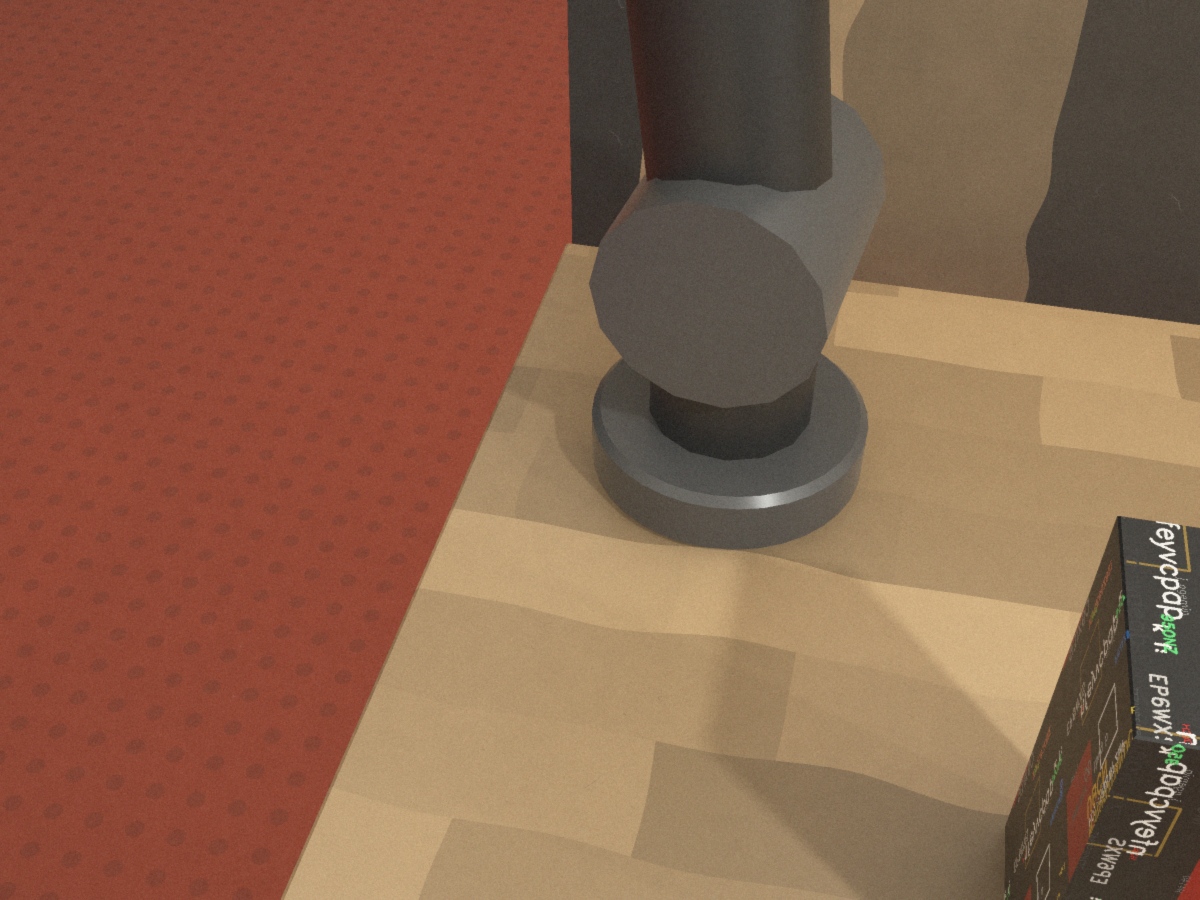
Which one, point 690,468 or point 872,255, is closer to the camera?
point 690,468

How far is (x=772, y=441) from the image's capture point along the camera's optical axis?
2.117ft

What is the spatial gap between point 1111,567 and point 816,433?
0.820 feet

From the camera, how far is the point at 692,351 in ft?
1.932

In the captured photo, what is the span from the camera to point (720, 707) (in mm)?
587

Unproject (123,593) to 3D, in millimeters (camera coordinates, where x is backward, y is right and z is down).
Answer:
(-1780, -617, 186)

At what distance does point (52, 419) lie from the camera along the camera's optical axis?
2029mm

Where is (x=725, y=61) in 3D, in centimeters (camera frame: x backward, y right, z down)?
(-51.5, 4.7, -14.5)

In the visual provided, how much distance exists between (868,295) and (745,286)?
10.40 inches

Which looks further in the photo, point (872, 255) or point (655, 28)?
point (872, 255)

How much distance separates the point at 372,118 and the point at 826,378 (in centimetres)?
214.4

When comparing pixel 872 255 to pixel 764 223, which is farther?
pixel 872 255

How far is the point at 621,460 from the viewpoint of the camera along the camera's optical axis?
2.135 feet

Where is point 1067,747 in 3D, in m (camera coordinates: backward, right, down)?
(-0.446, 0.152, 0.097)

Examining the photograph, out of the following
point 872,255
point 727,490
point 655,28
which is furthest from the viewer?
point 872,255

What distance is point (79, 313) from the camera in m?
2.218

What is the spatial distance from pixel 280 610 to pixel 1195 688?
1.503 m

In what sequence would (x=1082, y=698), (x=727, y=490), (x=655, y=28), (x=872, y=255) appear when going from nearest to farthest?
(x=1082, y=698) < (x=655, y=28) < (x=727, y=490) < (x=872, y=255)

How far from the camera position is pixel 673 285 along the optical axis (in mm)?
569

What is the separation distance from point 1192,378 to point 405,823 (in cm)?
48.3

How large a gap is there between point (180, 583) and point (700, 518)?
4.285 feet

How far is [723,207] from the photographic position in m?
0.536

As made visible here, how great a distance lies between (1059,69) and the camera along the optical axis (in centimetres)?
75.5
